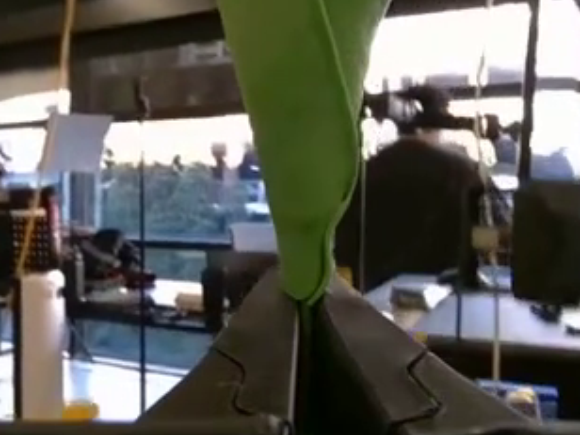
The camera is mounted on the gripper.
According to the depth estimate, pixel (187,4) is 3.44 m from the camera.
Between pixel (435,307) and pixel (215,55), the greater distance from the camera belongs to pixel (215,55).
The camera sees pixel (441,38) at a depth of 3.04 m.
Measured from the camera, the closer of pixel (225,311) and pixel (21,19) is pixel (225,311).
